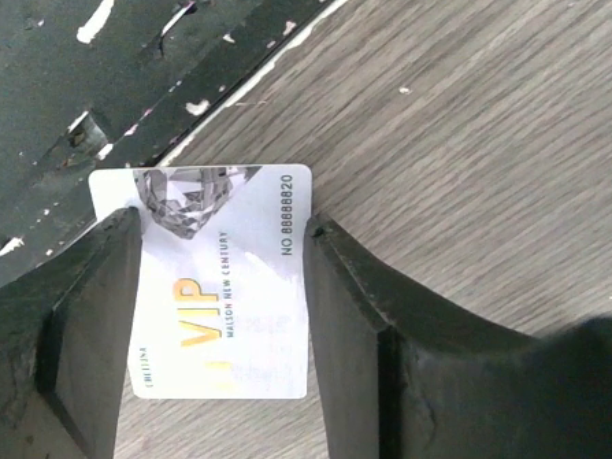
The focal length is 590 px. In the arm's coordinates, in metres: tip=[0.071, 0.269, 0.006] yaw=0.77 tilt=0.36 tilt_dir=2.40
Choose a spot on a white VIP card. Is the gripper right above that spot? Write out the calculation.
White VIP card: pixel (219, 314)
Going straight down, the gripper lands at: (219, 224)
Gap right in the image ~ 0.000 m
Gap up in the image ~ -0.032 m
Image right, in the arm's axes = (cos(yaw), sin(yaw)) = (cos(0.77), sin(0.77)) = (0.718, 0.696)
Image up, in the arm's axes = (-sin(yaw), cos(yaw)) = (-0.696, 0.718)
Move = gap right * image right + gap up * image up = 0.000 * (0.718, 0.696) + (-0.032) * (-0.696, 0.718) = (0.022, -0.023) m
Target = tip + move = (0.071, 0.269) + (0.022, -0.023) = (0.093, 0.246) m
Length of the move = sqrt(0.022**2 + (-0.023)**2) = 0.032 m
Lined up (within 0.02 m)? 0.032 >= 0.02, so no
